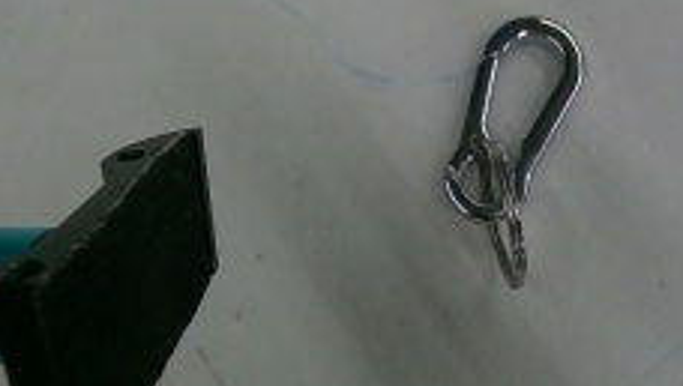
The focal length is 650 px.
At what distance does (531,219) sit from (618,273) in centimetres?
2.1

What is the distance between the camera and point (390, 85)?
0.147 metres

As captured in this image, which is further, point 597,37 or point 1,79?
point 1,79

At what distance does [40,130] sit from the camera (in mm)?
159

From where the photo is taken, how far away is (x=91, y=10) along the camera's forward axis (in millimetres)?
161

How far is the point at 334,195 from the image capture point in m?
0.146

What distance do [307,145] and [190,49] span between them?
0.121 feet

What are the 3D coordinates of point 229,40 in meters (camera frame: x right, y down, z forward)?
(-0.026, -0.036, 0.154)

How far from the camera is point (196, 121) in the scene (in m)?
0.153

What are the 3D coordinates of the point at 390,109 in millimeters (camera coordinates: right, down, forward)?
(11, -19, 146)

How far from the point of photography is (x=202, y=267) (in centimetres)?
10.0

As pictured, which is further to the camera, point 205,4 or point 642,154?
point 205,4

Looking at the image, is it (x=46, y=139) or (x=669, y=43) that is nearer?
(x=669, y=43)

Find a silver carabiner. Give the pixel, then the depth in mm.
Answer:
[522, 127], 141 mm

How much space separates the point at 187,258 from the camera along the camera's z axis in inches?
3.70

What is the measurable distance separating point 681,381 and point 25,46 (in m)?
0.166

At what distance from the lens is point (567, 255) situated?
137mm

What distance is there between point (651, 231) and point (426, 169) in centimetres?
5.0
